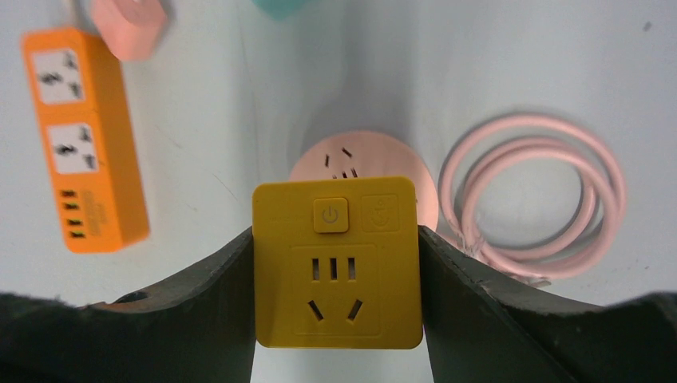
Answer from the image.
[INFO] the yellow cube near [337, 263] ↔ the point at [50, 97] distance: 9.9in
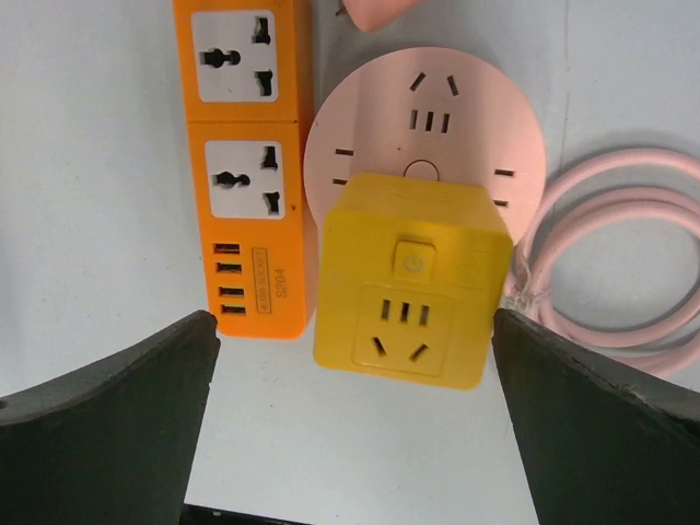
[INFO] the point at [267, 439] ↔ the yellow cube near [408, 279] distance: 7.7in
